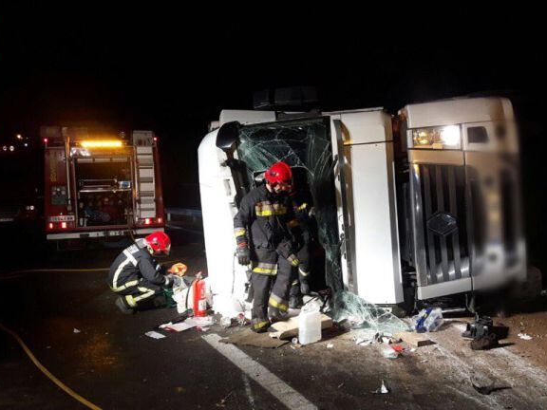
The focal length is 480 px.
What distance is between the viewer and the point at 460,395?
3437 millimetres

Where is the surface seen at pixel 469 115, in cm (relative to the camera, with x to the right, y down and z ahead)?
(197, -90, 472)

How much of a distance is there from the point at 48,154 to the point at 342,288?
8.41m

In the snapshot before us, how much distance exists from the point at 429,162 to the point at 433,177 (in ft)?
0.49

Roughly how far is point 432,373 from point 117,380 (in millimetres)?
2661

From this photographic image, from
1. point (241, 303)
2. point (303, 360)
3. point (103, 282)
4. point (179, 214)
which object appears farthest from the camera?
point (179, 214)

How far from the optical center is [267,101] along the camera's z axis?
6.59 metres

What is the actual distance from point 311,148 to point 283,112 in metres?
0.99

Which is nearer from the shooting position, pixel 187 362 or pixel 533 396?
pixel 533 396

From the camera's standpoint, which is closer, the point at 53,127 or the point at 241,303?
the point at 241,303

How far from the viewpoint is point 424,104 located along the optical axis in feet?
15.7

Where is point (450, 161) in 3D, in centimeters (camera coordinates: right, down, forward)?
(180, -44, 478)

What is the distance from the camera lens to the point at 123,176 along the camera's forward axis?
39.0ft

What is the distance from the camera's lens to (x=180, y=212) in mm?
19937

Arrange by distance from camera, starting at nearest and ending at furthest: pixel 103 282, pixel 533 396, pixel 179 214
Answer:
1. pixel 533 396
2. pixel 103 282
3. pixel 179 214

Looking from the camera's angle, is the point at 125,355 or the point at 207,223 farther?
the point at 207,223

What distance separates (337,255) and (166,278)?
229 centimetres

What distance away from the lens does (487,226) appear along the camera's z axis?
15.7ft

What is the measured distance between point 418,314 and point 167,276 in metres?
3.18

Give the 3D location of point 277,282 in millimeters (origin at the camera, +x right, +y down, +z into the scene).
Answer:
(50, 834, 5214)

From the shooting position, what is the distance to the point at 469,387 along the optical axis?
3.54m

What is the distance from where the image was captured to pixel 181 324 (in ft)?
18.5

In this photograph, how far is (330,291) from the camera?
544cm
